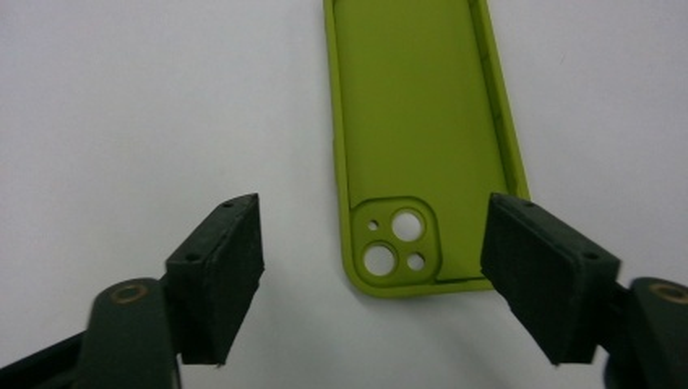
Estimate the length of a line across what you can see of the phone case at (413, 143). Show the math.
True size ≈ 7.8 cm
Edge pixels: (334, 150), (515, 136)
Size in the image = sqrt((515 - 334)^2 + (150 - 136)^2) = 182 px
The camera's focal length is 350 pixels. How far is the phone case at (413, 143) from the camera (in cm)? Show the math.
Depth = focal length * true size / size in the image = 350 * 7.8 / 182 = 15.0 cm
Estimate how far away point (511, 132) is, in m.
0.152
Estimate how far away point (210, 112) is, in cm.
16.2
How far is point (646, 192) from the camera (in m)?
0.152
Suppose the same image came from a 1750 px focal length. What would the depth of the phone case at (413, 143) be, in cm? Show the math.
Depth = focal length * true size / size in the image = 1750 * 7.8 / 182 = 75.0 cm
